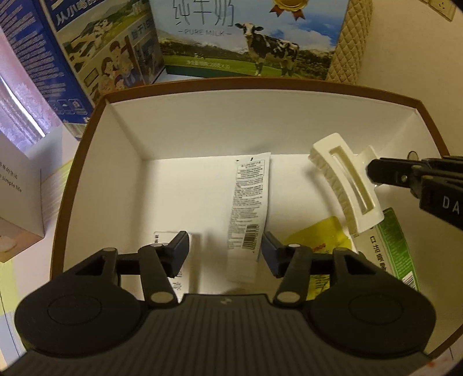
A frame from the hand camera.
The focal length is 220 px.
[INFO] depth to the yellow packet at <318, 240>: 19.8cm
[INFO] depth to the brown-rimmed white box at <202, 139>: 23.1cm
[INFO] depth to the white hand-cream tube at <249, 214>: 23.0cm
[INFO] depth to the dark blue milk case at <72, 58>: 15.4cm
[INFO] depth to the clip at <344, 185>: 15.4cm
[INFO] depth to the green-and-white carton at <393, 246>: 15.1cm
